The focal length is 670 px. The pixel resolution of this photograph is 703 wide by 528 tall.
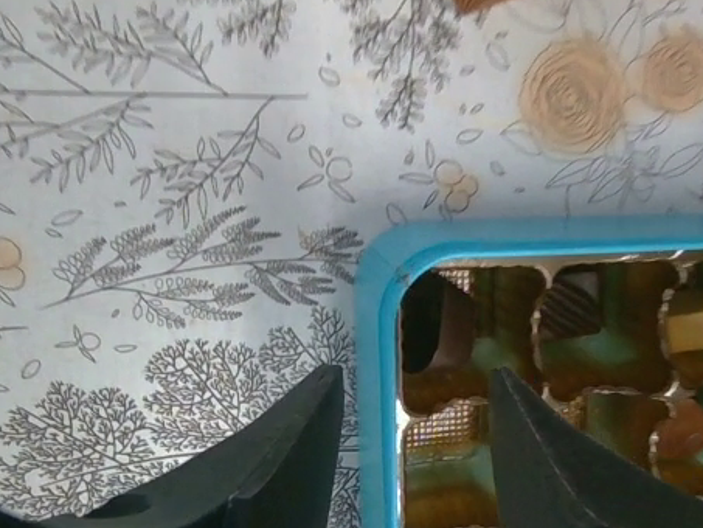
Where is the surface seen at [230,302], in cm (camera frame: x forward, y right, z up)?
(22.4, -3.9, -1.3)

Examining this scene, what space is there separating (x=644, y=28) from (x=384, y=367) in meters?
0.152

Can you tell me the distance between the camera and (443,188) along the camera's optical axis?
0.739 ft

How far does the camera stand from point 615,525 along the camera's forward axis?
60 millimetres

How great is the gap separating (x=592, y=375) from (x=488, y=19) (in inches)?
4.75

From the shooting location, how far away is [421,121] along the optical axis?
221mm

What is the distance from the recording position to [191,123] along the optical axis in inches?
8.41

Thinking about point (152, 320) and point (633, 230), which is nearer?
point (633, 230)

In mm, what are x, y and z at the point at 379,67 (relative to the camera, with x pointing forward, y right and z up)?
(217, 10, 63)

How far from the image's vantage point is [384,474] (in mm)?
179

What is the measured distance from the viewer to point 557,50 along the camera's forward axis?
222 millimetres

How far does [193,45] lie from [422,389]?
12.4 centimetres

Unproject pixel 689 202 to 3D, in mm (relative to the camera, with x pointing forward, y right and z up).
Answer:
(236, 126, 23)

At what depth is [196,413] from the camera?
0.228 m

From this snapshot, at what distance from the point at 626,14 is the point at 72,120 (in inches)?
7.17

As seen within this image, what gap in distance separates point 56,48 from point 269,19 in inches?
2.44

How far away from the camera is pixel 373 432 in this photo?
192mm

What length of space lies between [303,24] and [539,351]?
0.412 ft

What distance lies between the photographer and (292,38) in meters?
0.213

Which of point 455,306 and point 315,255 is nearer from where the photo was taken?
point 455,306
